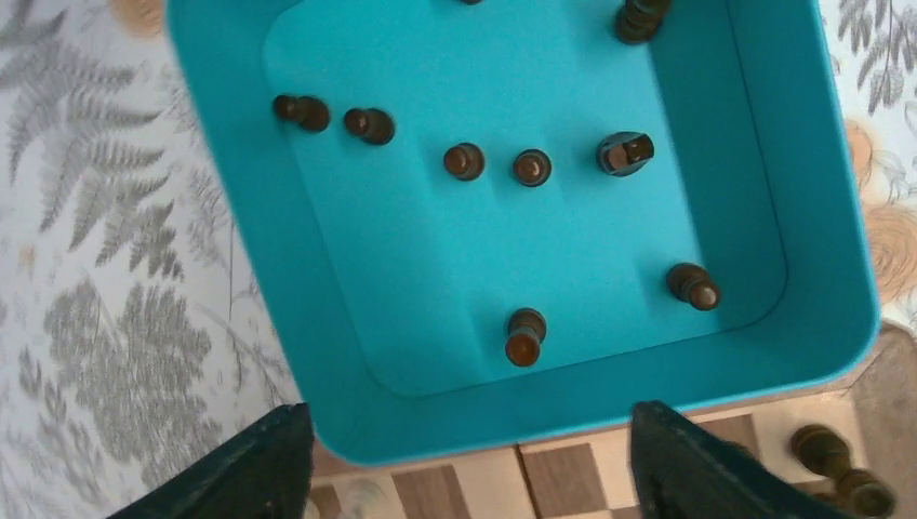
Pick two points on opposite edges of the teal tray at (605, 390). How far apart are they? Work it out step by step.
Physical span ≈ 18.2 cm
Opposite edges: (244, 239), (843, 130)
Span in pixels = √((843 − 244)² + (239 − 130)²) = 609 px
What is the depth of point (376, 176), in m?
0.208
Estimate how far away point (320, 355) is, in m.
0.187
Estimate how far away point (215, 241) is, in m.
0.232
